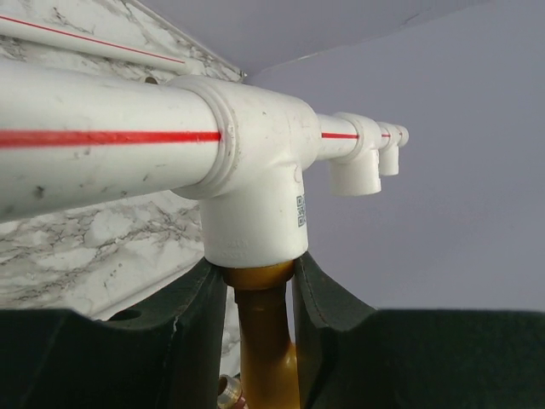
> Can you tell how far the surface at (387, 169) is from the camera (millimetres)? Number only.
357
> Measure the straight-line distance from the surface at (364, 198) to the surface at (280, 353). Answer in millimetres. Number only.
649
> Depth to the surface at (280, 353), please. Answer in millimetres. Number only.
123
> Kindly provide the distance between the surface at (64, 199) and the surface at (394, 66). Answer in millimetres. Number only.
774
> is the camera less than 1000 millimeters away from the surface at (364, 198)
Yes.
